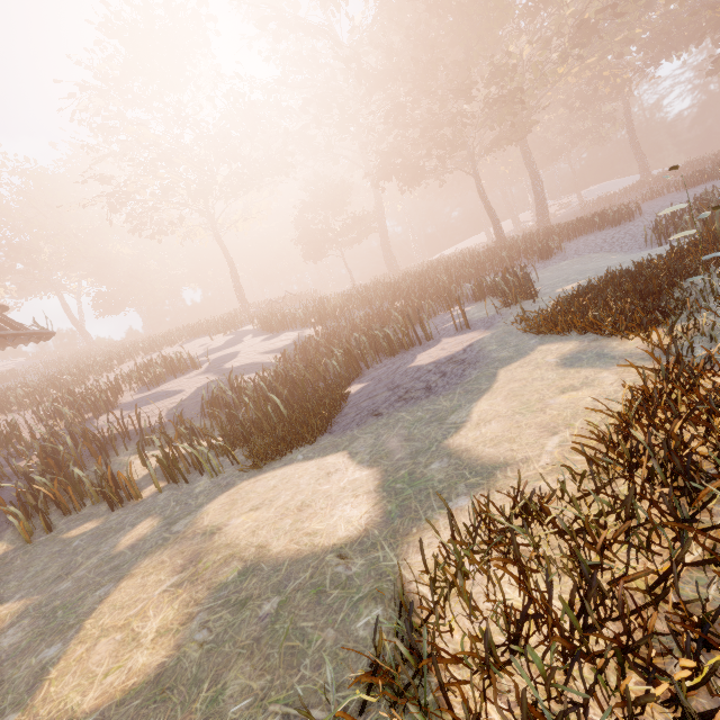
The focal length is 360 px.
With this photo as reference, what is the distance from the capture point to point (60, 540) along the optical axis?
771 centimetres

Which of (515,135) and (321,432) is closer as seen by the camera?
(321,432)

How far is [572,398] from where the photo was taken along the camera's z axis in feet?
16.1

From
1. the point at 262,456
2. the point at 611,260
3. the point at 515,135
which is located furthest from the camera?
the point at 515,135

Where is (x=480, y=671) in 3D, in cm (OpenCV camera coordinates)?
(71, 182, 211)

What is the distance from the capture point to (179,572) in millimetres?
4688

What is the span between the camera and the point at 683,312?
573cm

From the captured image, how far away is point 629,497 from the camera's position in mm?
2451

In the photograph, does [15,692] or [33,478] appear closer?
[15,692]

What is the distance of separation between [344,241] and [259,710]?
48088mm

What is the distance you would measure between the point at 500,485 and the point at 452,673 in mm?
1871

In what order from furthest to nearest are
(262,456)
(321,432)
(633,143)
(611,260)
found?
1. (633,143)
2. (611,260)
3. (321,432)
4. (262,456)

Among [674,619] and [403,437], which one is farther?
[403,437]

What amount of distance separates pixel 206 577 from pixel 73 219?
2912 inches

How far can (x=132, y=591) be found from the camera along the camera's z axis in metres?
4.71

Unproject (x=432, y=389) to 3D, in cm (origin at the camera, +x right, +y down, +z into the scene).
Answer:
(152, 62, 754)

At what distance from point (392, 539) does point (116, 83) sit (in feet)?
133

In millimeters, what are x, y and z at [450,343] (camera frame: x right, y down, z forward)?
(2755, -496, 10953)

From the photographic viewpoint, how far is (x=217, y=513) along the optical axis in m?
5.96

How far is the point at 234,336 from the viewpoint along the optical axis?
88.1ft

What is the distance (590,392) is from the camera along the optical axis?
4.90 meters

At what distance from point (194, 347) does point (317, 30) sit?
2825 centimetres

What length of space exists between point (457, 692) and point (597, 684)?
0.76 metres
